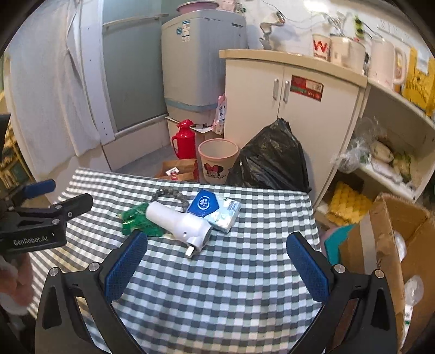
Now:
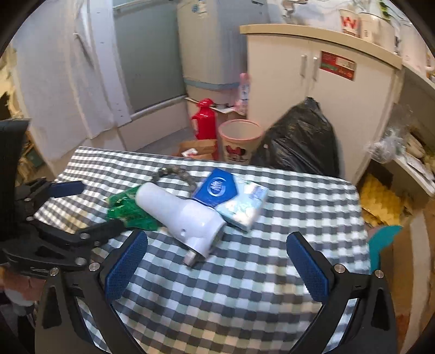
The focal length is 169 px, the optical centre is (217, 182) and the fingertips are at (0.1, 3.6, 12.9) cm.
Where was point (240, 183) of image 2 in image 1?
[220, 200]
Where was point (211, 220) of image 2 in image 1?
[202, 225]
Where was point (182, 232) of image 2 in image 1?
[184, 234]
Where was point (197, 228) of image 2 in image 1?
[194, 231]
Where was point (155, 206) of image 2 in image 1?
[161, 218]
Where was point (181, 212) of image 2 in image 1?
[182, 222]
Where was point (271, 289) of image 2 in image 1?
[247, 270]
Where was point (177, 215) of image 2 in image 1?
[179, 224]
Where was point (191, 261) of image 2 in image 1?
[191, 254]
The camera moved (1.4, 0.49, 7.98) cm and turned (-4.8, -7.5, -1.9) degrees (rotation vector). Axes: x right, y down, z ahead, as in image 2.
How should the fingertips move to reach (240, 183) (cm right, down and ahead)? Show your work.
Match in image 1: (220, 200)
Lens distortion: small
Without the rotation = (220, 200) rotated by (4.8, 7.5, 1.9) degrees = (242, 186)
Parallax in y = 186 - 183 = 3 px, too small to triangulate
Depth by eye ≈ 18.9 cm
Right of the camera = (x - centre x) × depth / focal length = (240 - 217) × 18.9 / 169 = 2.6 cm
Down from the camera = (y - centre y) × depth / focal length = (183 - 182) × 18.9 / 169 = 0.1 cm
From the fingertips = (right, down, depth) - fingertips = (2.6, 0.1, 18.9) - (0.1, 3.6, 12.9) = (2.5, -3.5, 6.0) cm
Is that point where the fingertips would close? no
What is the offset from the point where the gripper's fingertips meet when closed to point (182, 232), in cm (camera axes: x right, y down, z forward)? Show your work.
Match in image 1: (184, 234)
Lens distortion: small
Without the rotation = (184, 234) rotated by (4.8, 7.5, 1.9) degrees = (206, 217)
Parallax in x = 206 - 182 = 24 px
Pixels from centre = 206 - 217 = -11 px
Depth = (focal length × move right - pixels from centre × move ahead) / parallax = (169 × 1.4 - (-11) × 7.98) / 24 = (236.6 - (-87.78)) / 24 = 324.38 / 24 = 13.5 cm
Right of the camera = (x - centre x) × depth / focal length = (182 - 217) × 13.5 / 169 = -2.8 cm
Down from the camera = (y - centre y) × depth / focal length = (232 - 182) × 13.5 / 169 = 4.0 cm
From the fingertips = (right, down, depth) - fingertips = (-2.8, 4.0, 13.5) - (0.1, 3.6, 12.9) = (-2.9, 0.4, 0.6) cm
Is that point where the fingertips would close? maybe
